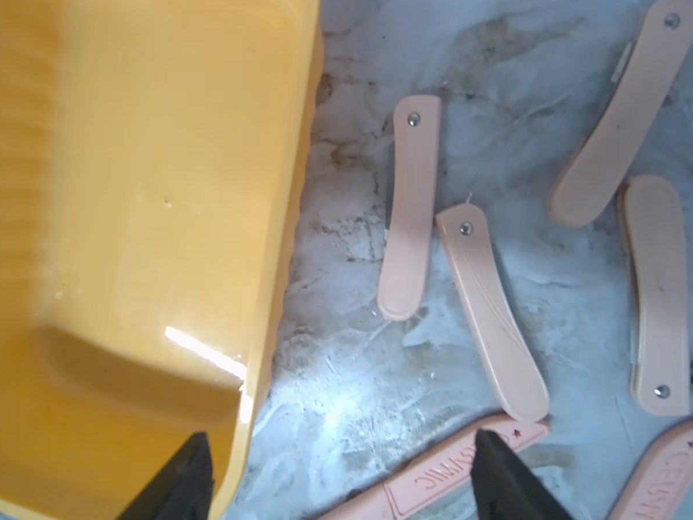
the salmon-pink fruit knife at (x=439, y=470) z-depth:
191mm
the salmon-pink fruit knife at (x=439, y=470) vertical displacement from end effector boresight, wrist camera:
down 96mm
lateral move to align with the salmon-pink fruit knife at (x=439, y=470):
right 45mm
